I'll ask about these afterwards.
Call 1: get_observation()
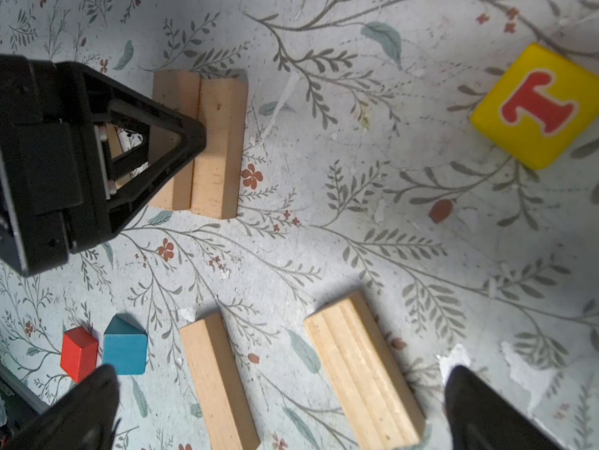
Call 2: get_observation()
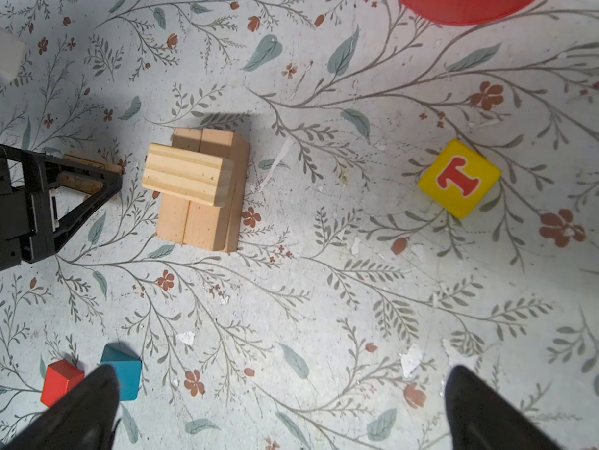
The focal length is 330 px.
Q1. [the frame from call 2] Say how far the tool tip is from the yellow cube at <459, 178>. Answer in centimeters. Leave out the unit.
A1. 13.5

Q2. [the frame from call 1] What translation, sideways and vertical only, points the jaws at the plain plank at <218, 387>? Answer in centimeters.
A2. left 3.5 and down 9.2

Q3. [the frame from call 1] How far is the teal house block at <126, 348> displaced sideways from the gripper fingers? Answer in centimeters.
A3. left 11.3

